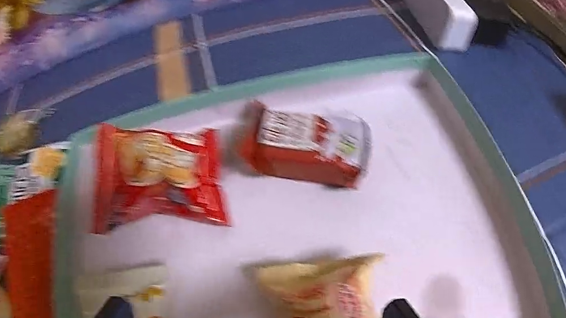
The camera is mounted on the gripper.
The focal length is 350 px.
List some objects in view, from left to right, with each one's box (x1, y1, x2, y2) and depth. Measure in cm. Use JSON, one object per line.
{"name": "red snack packet", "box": [94, 124, 229, 234], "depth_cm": 18.6}
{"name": "red snack packet", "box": [237, 101, 371, 188], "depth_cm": 20.3}

